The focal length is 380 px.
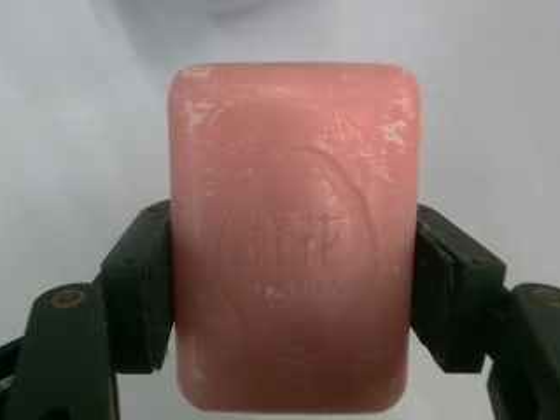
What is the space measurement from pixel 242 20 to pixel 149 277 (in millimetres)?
132

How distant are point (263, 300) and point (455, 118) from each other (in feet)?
0.412

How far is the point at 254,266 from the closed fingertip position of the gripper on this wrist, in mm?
34

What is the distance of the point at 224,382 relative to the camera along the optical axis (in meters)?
0.084

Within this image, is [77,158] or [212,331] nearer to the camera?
[212,331]

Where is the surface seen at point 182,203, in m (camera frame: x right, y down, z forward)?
(-0.021, -0.001, 0.079)

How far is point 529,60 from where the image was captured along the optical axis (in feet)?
0.531

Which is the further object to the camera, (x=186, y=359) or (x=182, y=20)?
(x=182, y=20)

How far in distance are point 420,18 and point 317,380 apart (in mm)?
149

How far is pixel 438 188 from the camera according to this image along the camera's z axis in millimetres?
163

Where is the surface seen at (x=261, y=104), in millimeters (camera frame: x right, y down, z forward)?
(-4, -21, 75)

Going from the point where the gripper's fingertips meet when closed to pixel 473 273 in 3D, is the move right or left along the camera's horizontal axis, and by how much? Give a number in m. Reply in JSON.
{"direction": "right", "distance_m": 0.034}

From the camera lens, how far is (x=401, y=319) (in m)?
0.085

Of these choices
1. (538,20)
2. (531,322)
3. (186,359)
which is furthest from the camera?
(538,20)

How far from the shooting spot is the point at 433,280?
0.080m

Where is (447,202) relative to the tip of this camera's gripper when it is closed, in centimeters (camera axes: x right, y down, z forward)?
(6.8, -1.0, 5.1)

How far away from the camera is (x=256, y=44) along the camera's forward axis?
0.533 feet

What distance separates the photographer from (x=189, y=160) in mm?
77

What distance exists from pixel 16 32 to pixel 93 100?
4.8 cm

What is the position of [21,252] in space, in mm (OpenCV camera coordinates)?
(-118, 20, 166)

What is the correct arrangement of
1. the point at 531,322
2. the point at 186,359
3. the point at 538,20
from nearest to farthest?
the point at 531,322 < the point at 186,359 < the point at 538,20

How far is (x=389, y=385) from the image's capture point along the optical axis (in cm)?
8.6

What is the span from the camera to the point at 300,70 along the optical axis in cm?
7.7

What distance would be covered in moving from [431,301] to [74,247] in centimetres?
15.0

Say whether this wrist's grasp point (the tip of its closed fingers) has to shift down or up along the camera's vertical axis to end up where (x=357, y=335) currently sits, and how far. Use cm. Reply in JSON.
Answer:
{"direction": "down", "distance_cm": 2.1}

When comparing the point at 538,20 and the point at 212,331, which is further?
the point at 538,20

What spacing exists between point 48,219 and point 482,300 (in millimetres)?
170
